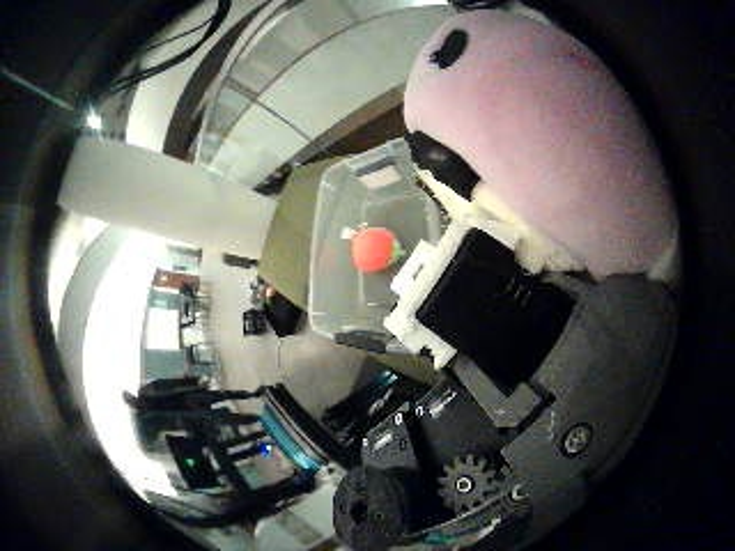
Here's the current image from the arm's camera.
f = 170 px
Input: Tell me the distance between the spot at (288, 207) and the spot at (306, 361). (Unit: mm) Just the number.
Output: 1206
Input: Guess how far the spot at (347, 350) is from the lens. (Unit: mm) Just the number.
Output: 1113
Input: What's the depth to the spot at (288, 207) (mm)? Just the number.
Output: 940
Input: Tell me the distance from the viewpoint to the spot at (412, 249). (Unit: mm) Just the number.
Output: 486
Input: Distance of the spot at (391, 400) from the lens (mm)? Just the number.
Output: 537
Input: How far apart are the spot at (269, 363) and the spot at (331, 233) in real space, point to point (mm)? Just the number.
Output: 1883
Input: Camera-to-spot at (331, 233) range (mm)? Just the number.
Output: 489
